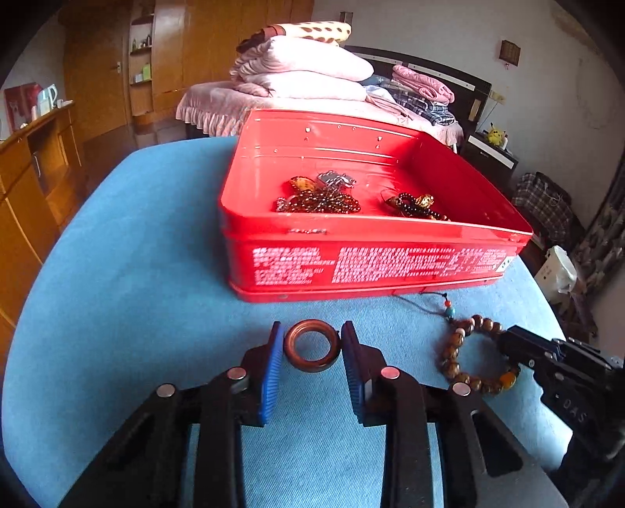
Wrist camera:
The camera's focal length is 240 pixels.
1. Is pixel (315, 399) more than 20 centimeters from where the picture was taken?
No
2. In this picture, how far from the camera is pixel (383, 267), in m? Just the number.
0.137
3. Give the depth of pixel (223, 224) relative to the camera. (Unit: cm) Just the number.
10.8
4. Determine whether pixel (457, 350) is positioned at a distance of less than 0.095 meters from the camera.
No
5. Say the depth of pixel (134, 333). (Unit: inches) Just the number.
4.6
